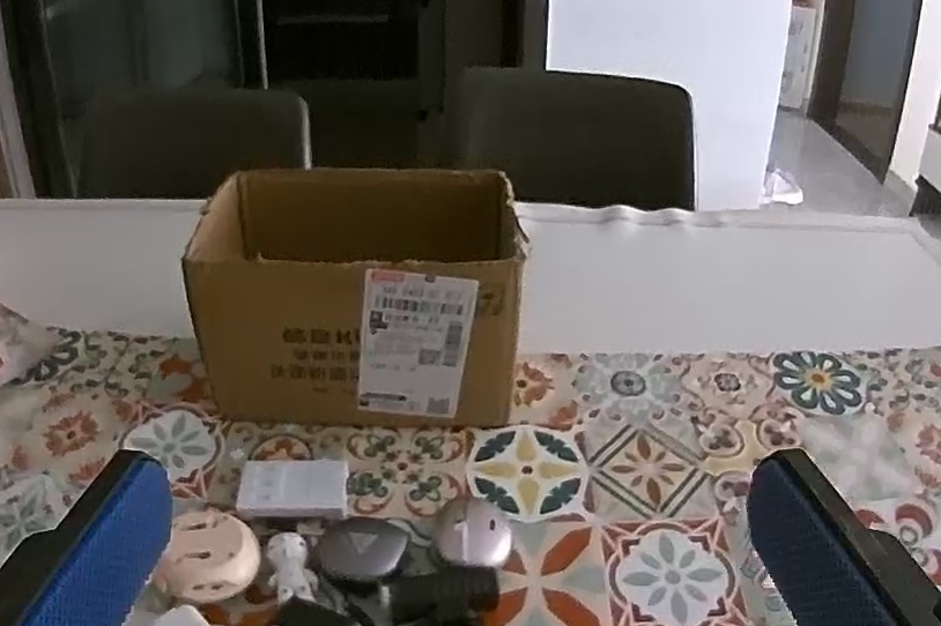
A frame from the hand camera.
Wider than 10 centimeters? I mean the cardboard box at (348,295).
yes
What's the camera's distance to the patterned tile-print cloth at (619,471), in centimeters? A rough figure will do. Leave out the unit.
50
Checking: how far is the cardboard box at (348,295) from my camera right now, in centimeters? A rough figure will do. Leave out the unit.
48
